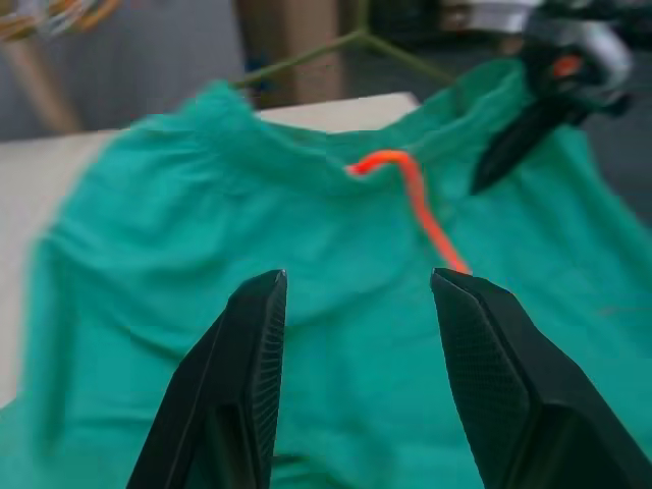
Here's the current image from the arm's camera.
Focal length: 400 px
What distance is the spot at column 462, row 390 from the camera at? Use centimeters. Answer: 8.1
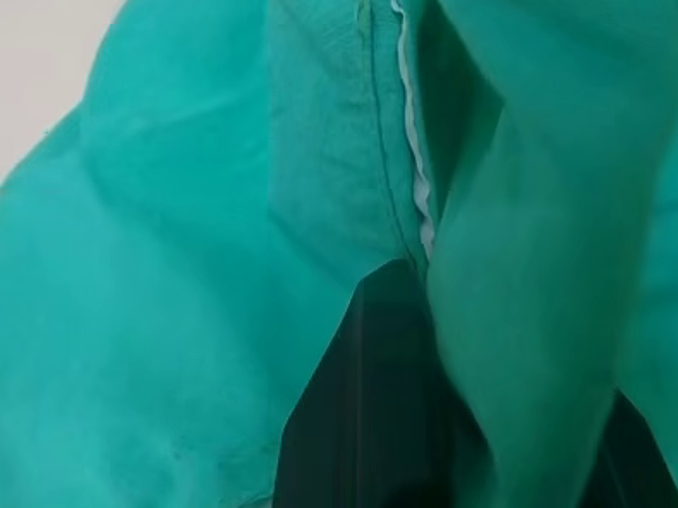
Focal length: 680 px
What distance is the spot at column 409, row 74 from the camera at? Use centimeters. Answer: 7.9
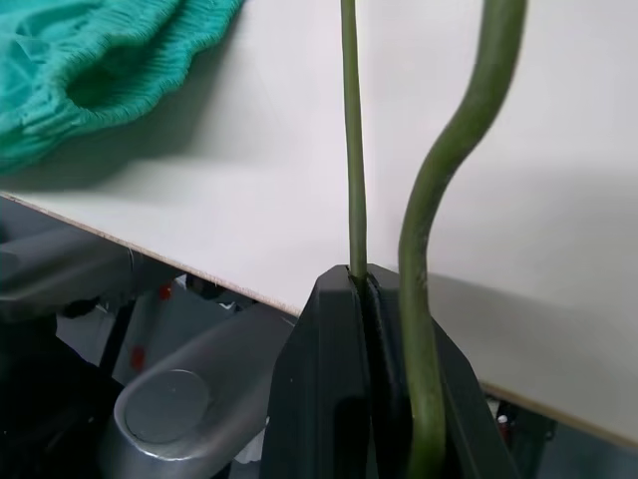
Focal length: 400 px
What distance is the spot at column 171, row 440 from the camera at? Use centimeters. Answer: 25.3
